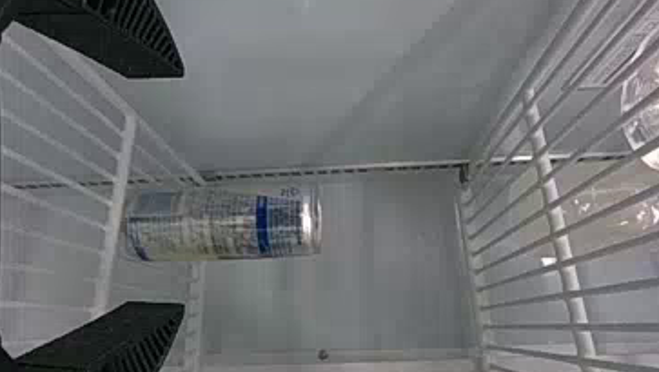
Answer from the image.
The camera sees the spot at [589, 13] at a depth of 20cm.
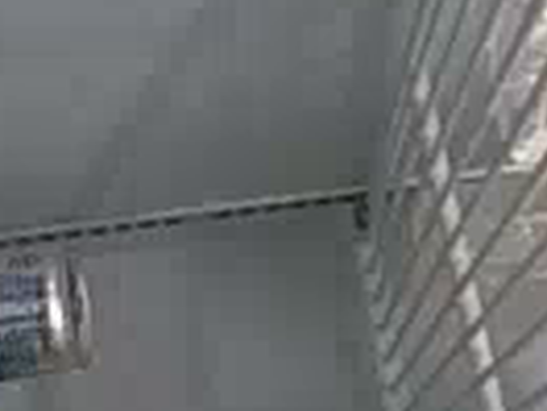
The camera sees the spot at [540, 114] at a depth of 24cm.
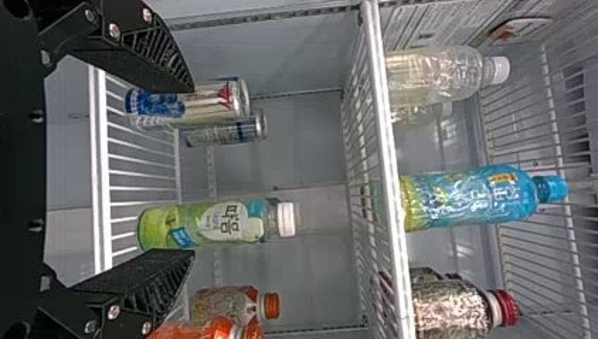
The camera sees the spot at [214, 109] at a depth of 35cm.
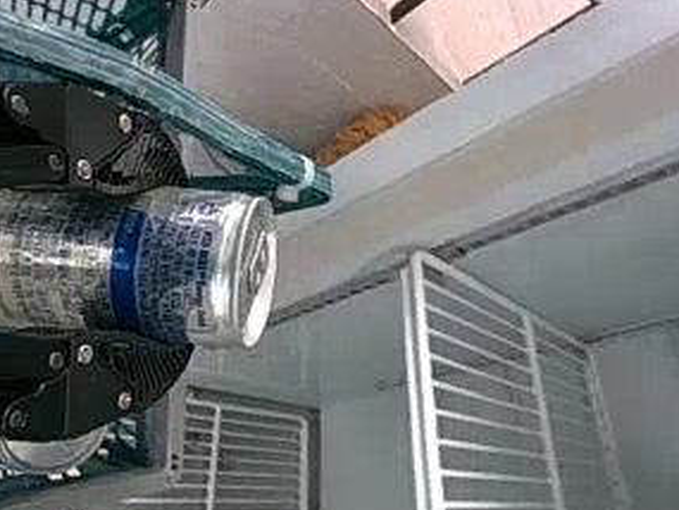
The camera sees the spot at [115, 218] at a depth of 15cm.
